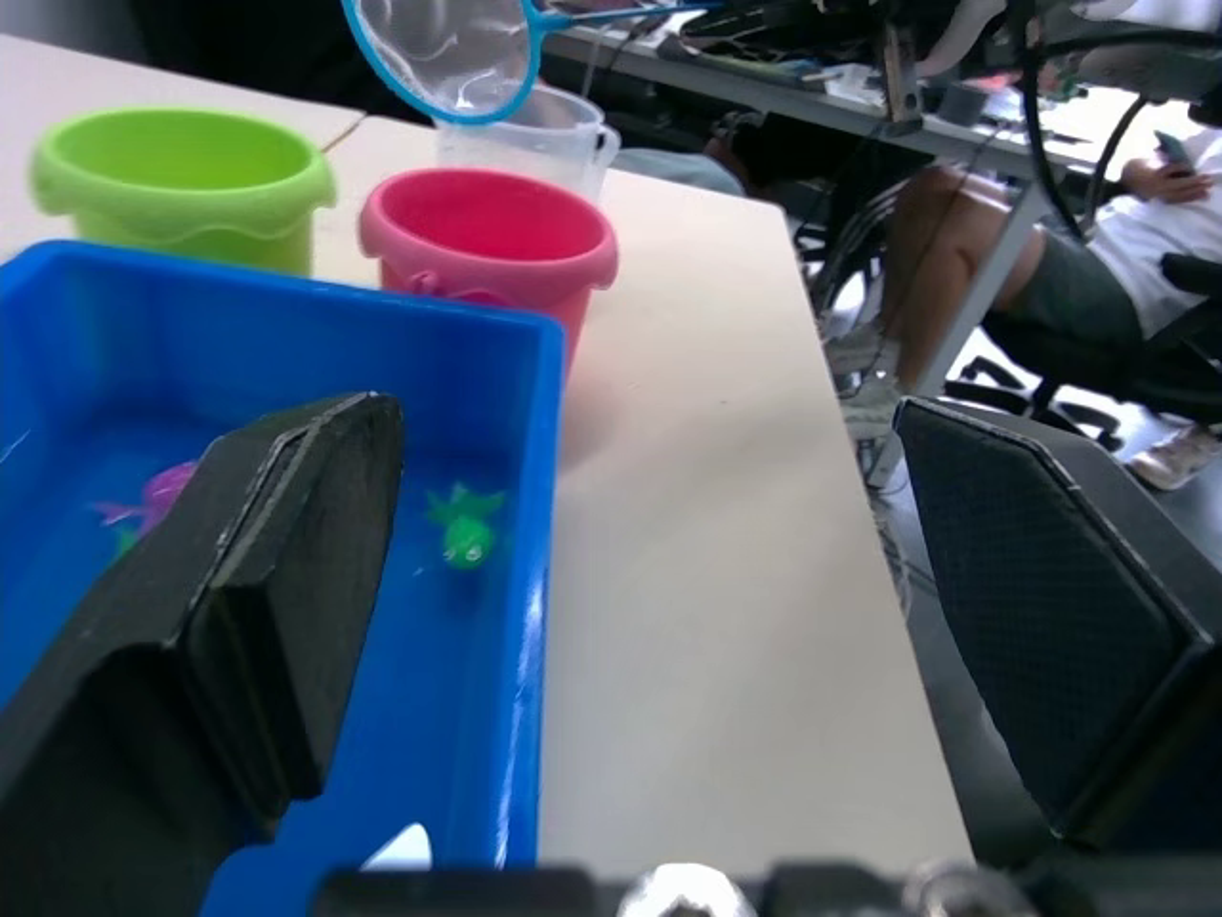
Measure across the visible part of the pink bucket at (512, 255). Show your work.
Physical size ≈ 10.1 cm
Endpoints: (371, 195), (592, 289)
Size in pixels = √((592 - 371)² + (289 - 195)²) = 240 px
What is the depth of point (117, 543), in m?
0.251
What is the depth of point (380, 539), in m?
0.090
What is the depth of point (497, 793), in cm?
15.7
